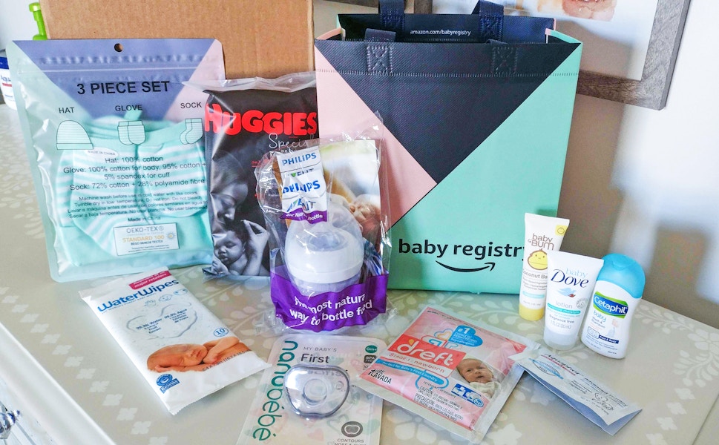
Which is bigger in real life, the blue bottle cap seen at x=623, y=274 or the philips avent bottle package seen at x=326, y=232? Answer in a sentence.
The philips avent bottle package wins.
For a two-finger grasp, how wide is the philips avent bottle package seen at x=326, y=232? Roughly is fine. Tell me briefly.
Probably around 5 inches.
